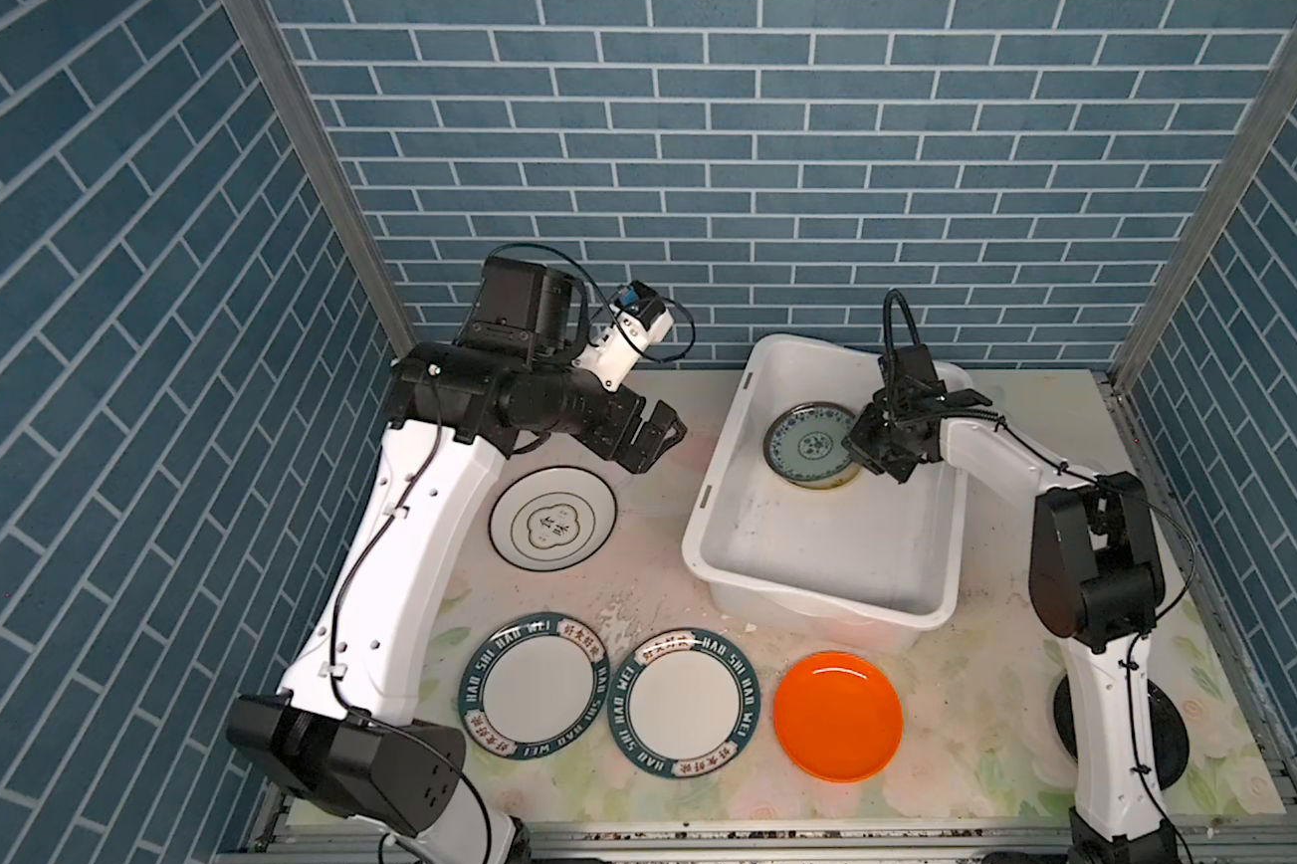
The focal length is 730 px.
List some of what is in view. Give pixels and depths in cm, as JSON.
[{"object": "white plate thin dark rim", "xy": [555, 517], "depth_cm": 104.8}, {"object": "orange plate", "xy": [837, 714], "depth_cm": 87.0}]
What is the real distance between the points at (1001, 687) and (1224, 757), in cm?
25.4
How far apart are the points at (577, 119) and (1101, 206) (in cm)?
72.5
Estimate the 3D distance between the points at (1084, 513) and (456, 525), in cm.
51.2
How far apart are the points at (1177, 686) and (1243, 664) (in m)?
0.148
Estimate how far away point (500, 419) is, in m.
0.485
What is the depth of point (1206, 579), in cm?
105.0
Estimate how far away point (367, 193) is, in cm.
100.9
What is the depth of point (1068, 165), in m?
0.986
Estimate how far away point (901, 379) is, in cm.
85.4
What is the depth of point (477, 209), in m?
1.033
